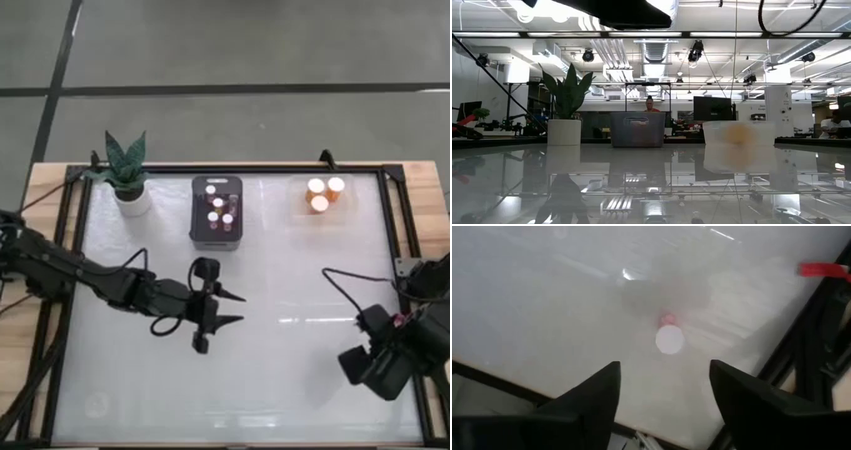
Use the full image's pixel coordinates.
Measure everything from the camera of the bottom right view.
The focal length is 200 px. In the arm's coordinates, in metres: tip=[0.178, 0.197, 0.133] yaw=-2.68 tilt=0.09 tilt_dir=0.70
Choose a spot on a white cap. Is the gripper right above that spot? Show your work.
White cap: pixel (669, 338)
Going straight down, the gripper lands at: (671, 325)
Offset right in the image ~ 0.000 m
Offset up in the image ~ -0.012 m
Image right, in the arm's axes = (cos(yaw), sin(yaw)) = (cos(-2.68), sin(-2.68)) = (-0.895, -0.445)
Image up, in the arm's axes = (-sin(yaw), cos(yaw)) = (0.445, -0.895)
Move = offset right * image right + offset up * image up = 0.000 * (-0.895, -0.445) + (-0.012) * (0.445, -0.895) = (-0.005, 0.011) m
New position = tip + move = (0.178, 0.197) + (-0.005, 0.011) = (0.173, 0.208) m
Distance to move = sqrt((-0.005)**2 + 0.011**2) = 0.012 m
Lined up (within 0.02 m)? 0.012 < 0.02, so yes
